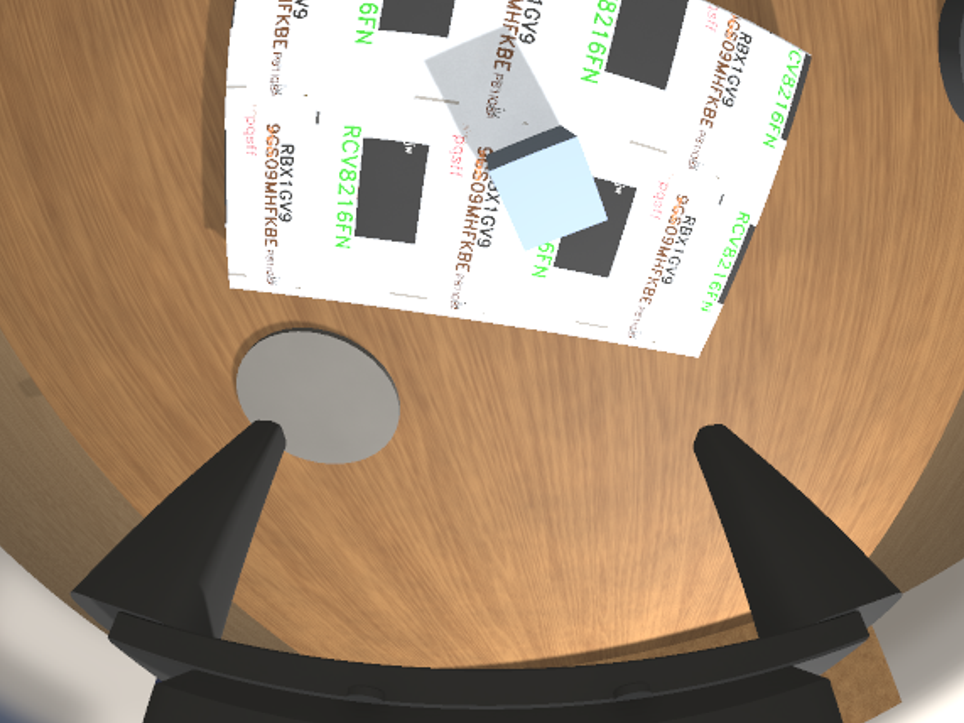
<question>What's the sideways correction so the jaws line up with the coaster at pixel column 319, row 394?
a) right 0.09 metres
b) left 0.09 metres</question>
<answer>b</answer>
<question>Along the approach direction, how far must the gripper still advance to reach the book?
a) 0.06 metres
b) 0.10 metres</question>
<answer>b</answer>
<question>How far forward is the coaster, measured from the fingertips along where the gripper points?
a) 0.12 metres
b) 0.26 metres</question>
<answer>a</answer>
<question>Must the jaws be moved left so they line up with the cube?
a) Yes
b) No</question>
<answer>b</answer>
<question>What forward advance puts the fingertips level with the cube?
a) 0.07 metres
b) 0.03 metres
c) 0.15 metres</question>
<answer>a</answer>
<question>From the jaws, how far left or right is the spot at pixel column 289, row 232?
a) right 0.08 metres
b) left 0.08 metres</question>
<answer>b</answer>
